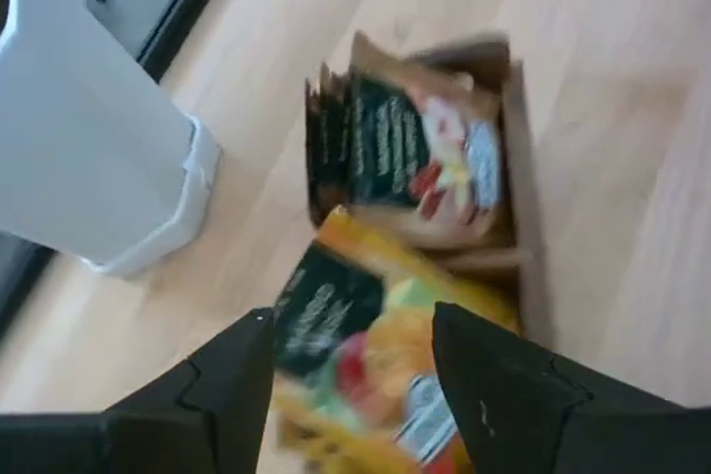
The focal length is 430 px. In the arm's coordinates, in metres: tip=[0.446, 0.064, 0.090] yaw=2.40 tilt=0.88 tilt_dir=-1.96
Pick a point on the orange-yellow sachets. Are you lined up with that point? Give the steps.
Orange-yellow sachets: at (379, 362)
Going straight down, the gripper lands at: (374, 337)
Gap right in the picture ~ 0.000 m
Gap up in the picture ~ -0.006 m
Picture right, in the arm's axes = (cos(yaw), sin(yaw)) = (cos(2.40), sin(2.40)) = (-0.737, 0.675)
Picture up, in the arm's axes = (-sin(yaw), cos(yaw)) = (-0.675, -0.737)
Move = gap right * picture right + gap up * picture up = 0.000 * (-0.737, 0.675) + (-0.006) * (-0.675, -0.737) = (0.004, 0.004) m
New position = tip + move = (0.446, 0.064) + (0.004, 0.004) = (0.450, 0.068) m
Distance to move = sqrt(0.004**2 + 0.004**2) = 0.006 m
Lined up (within 0.02 m)? 0.006 < 0.02, so yes
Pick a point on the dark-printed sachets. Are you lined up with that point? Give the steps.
Dark-printed sachets: at (393, 137)
Going straight down, the gripper lands at: (374, 337)
Gap right in the picture ~ 0.013 m
Gap up in the picture ~ 0.065 m
Picture right, in the arm's axes = (cos(yaw), sin(yaw)) = (cos(2.40), sin(2.40)) = (-0.737, 0.675)
Picture up, in the arm's axes = (-sin(yaw), cos(yaw)) = (-0.675, -0.737)
Move = gap right * picture right + gap up * picture up = 0.013 * (-0.737, 0.675) + 0.065 * (-0.675, -0.737) = (-0.053, -0.039) m
New position = tip + move = (0.446, 0.064) + (-0.053, -0.039) = (0.393, 0.025) m
Distance to move = sqrt((-0.053)**2 + (-0.039)**2) = 0.066 m
Lined up (within 0.02 m)? 0.066 >= 0.02, so no
